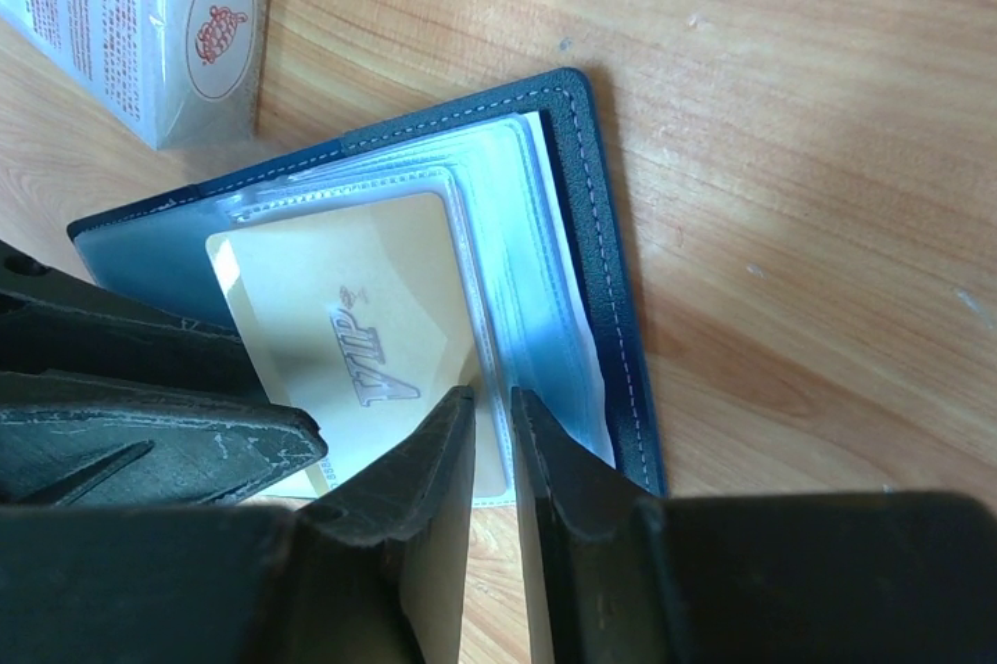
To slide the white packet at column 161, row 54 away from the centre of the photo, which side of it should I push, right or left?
right
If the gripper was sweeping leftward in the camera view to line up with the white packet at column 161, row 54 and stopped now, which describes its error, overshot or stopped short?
stopped short
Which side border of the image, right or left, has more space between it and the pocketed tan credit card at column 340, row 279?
right
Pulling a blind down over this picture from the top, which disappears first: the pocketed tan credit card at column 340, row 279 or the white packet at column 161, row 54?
the white packet
